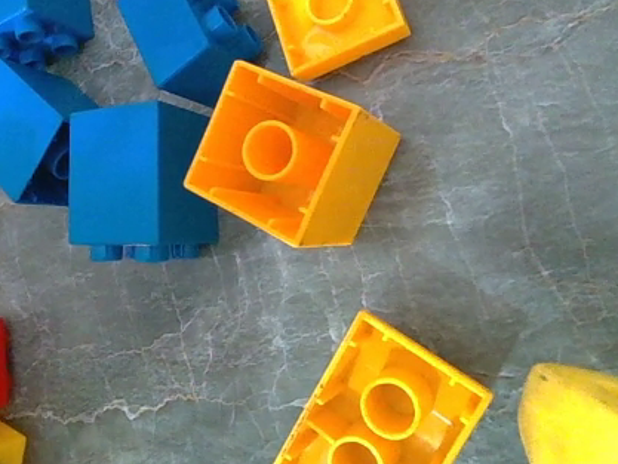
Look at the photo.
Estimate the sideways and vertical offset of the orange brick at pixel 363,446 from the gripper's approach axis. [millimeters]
32 millimeters to the right / 46 millimeters down
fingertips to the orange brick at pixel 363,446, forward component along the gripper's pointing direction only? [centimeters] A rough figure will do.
3 centimeters
